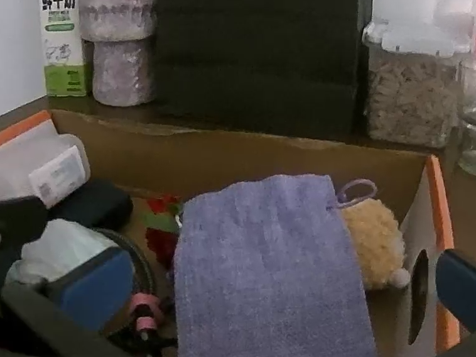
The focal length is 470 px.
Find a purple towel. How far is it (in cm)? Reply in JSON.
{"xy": [269, 275], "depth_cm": 23.0}
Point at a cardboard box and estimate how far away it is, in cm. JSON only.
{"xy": [150, 159], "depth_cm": 37.4}
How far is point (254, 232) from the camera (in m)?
0.25
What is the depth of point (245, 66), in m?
0.54
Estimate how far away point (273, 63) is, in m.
0.53
